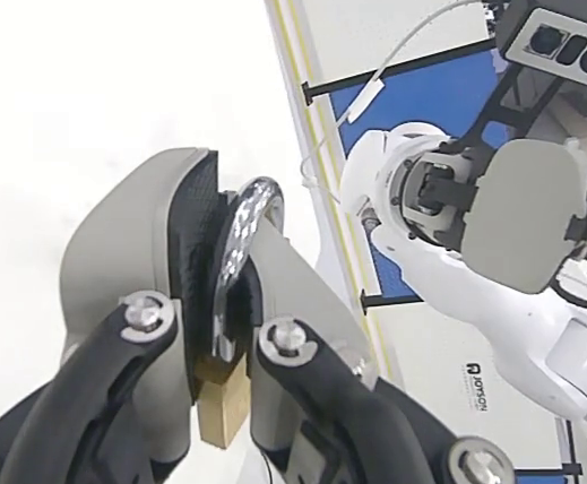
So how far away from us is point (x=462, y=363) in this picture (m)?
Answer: 4.12 m or so.
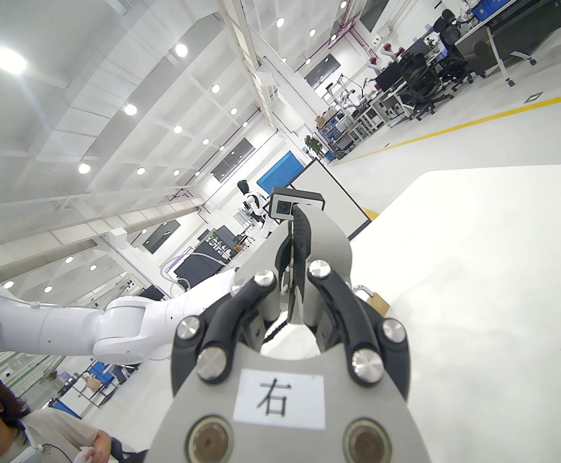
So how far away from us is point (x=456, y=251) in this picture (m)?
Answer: 0.29 m or so.
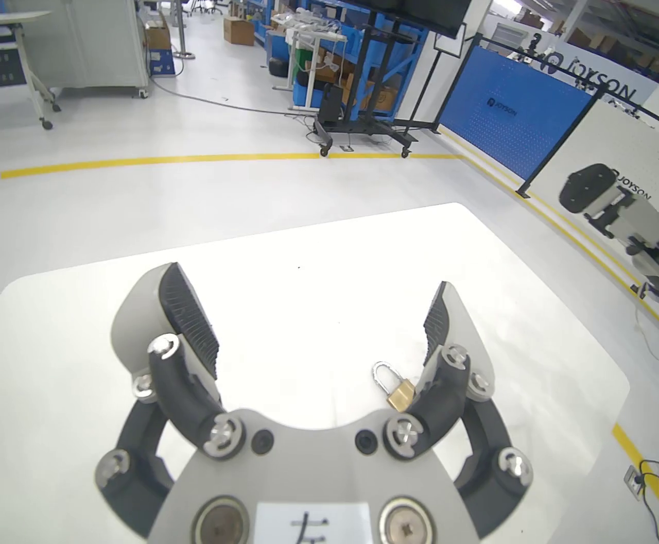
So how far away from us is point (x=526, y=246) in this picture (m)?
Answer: 2.03 m or so.
